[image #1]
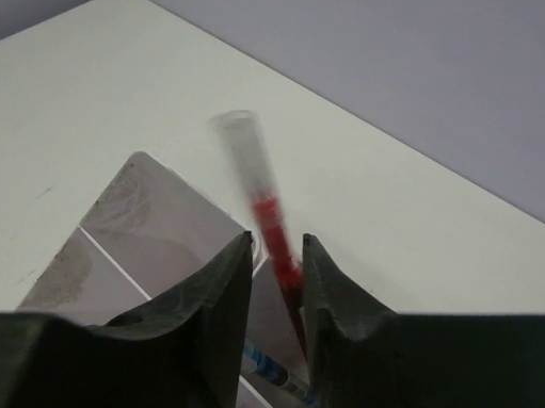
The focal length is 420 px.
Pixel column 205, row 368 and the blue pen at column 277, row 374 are 12.1cm apart.
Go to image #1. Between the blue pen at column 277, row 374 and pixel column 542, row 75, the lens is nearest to the blue pen at column 277, row 374.
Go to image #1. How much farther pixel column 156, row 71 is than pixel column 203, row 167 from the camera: 9.8cm.
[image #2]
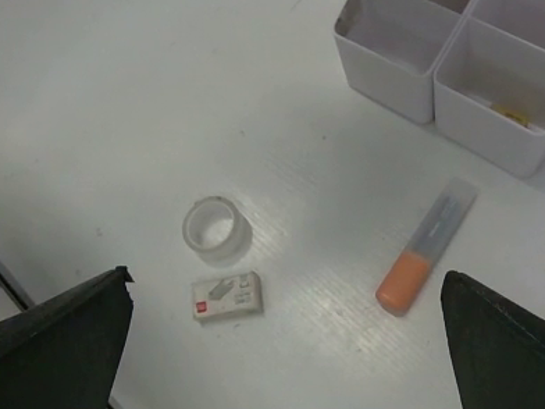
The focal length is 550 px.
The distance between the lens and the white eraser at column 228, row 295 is 43.3cm.
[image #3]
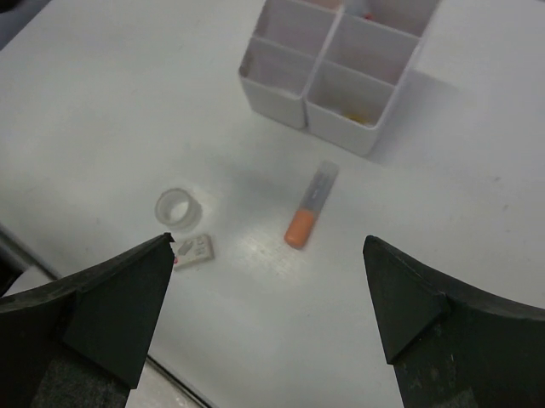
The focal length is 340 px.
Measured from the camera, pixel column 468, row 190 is 40.6cm away.
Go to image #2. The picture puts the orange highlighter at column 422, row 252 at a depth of 41.1cm.
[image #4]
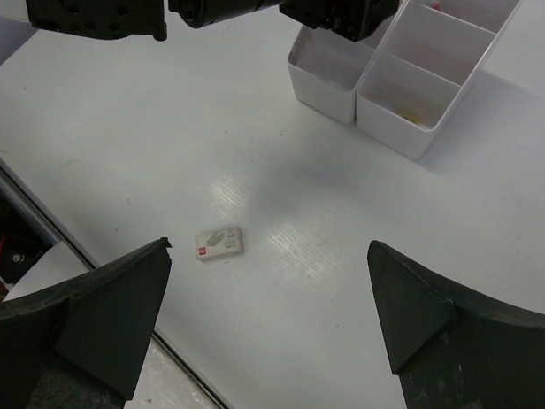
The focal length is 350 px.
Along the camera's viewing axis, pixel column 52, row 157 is 51.9cm out.
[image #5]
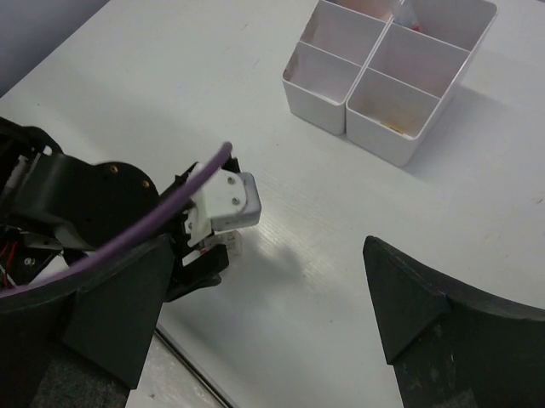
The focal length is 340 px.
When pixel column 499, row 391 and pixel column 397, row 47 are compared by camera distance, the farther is pixel column 397, row 47.
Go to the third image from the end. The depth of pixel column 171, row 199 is 45.2cm.
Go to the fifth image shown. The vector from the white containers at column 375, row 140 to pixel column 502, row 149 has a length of 16.4cm.
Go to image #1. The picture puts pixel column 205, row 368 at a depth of 8.2cm.
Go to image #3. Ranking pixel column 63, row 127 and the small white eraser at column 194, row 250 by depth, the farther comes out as pixel column 63, row 127.
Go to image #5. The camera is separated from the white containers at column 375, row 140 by 41.5cm.
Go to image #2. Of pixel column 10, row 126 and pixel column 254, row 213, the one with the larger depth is pixel column 10, row 126.
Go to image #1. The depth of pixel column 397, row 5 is 30.7cm.
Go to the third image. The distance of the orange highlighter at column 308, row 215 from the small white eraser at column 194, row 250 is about 14.6cm.
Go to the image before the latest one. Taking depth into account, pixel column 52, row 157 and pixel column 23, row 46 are 25.0cm apart.
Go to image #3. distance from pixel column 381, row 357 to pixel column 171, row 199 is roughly 32.2cm
